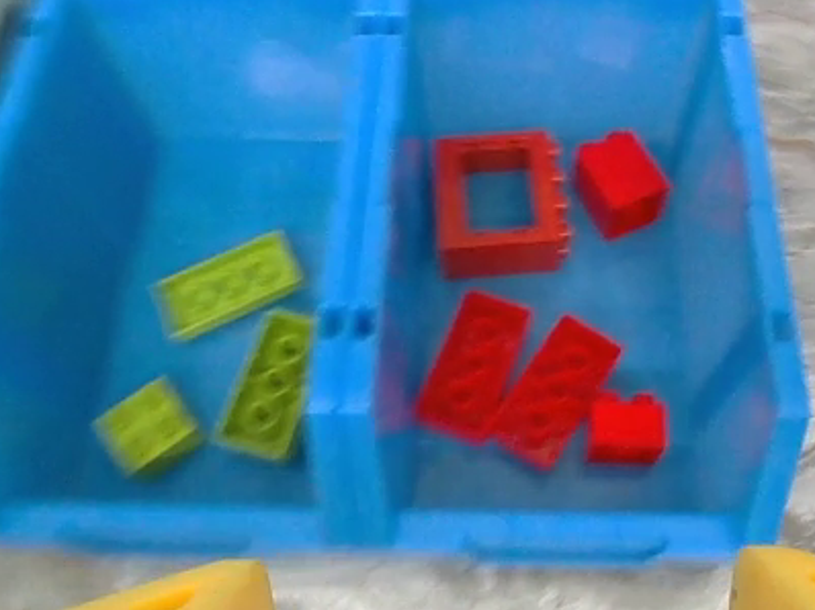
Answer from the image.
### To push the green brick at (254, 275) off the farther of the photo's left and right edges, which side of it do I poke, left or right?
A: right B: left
B

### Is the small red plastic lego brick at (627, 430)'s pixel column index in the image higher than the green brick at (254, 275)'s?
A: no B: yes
B

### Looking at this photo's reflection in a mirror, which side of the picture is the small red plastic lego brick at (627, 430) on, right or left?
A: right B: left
B

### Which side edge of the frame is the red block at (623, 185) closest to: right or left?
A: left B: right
B

